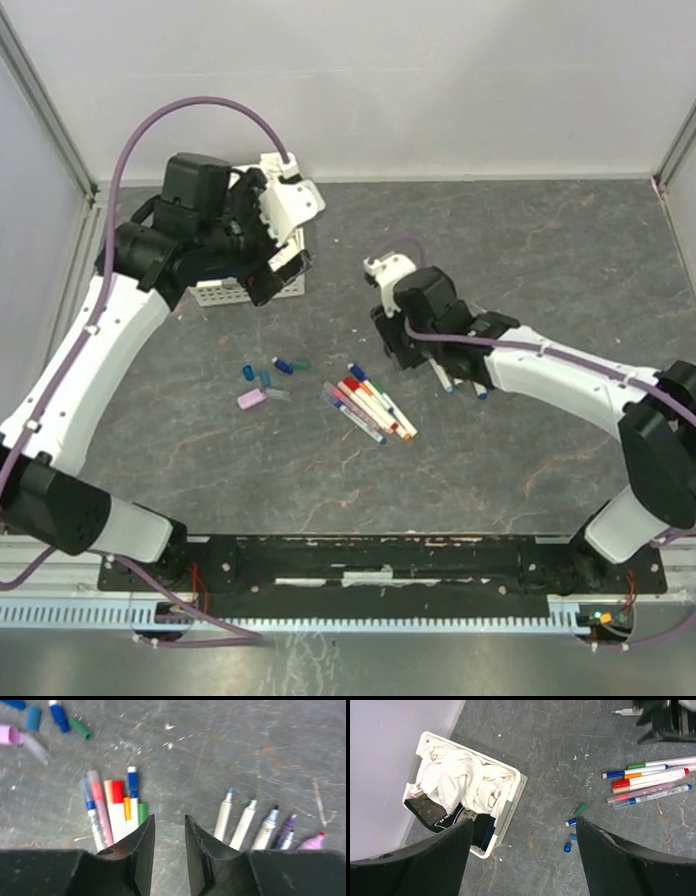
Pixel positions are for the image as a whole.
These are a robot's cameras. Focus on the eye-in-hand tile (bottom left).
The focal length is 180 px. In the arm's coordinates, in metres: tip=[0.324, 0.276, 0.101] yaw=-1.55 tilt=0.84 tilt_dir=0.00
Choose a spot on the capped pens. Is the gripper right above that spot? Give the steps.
Capped pens: pixel (114, 810)
Going straight down, the gripper lands at: (169, 807)
Gap right in the picture ≈ -0.072 m
Gap up in the picture ≈ -0.002 m
Picture right, in the arm's axes = (cos(yaw), sin(yaw)) = (cos(-1.55), sin(-1.55)) = (0.021, -1.000)
Picture up, in the arm's axes = (-sin(yaw), cos(yaw)) = (1.000, 0.021)
Move = gap right · picture right + gap up · picture up = -0.072 · (0.021, -1.000) + (-0.002) · (1.000, 0.021) = (-0.004, 0.072) m
Goal = tip + move = (0.324, 0.276) + (-0.004, 0.072) = (0.320, 0.348) m
Distance to move = √((-0.004)² + 0.072²) = 0.072 m
Lined up (within 0.02 m)? 0.072 ≥ 0.02, so no
